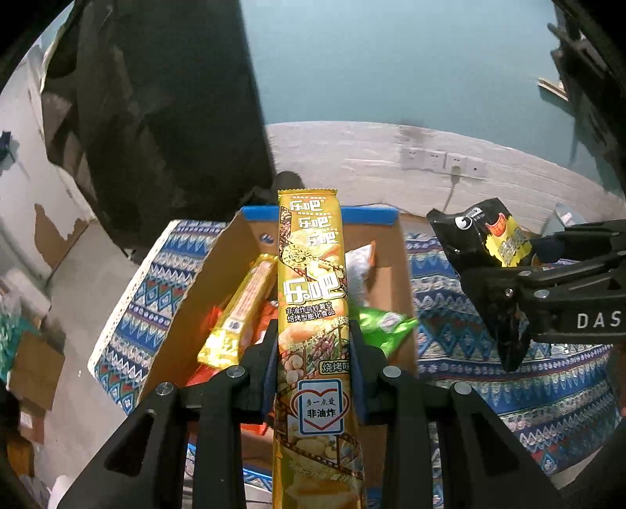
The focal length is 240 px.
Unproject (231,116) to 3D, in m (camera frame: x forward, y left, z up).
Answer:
(0.595, 0.240, 0.443)

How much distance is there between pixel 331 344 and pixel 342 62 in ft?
2.683

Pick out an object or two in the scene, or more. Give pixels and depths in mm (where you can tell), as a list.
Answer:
- dark-clothed person [164,98]: 357 mm
- long yellow chip pack [313,297]: 114 mm
- cardboard box [195,297]: 244 mm
- golden bar pack [238,313]: 246 mm
- green packet [385,329]: 184 mm
- blue patterned cloth [508,376]

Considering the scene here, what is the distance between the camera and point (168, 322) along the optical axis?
13.97 inches

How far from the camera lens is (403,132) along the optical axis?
697 mm

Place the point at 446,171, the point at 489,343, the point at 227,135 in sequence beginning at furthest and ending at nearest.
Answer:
the point at 446,171 → the point at 227,135 → the point at 489,343

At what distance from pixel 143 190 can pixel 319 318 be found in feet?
1.953

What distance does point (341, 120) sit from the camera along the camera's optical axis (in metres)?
0.724

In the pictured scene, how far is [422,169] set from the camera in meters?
0.779

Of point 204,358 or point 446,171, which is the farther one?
point 446,171

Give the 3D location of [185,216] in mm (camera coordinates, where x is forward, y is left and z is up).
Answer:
(553, 327, 123)

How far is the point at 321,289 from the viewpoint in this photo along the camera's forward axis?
0.116m

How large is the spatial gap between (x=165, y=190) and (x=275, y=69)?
550 mm

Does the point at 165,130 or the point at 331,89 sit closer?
the point at 165,130

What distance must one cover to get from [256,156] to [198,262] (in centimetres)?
52.6

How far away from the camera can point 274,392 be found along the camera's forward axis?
86mm

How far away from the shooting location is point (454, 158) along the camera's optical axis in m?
0.702

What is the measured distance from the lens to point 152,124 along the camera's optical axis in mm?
361
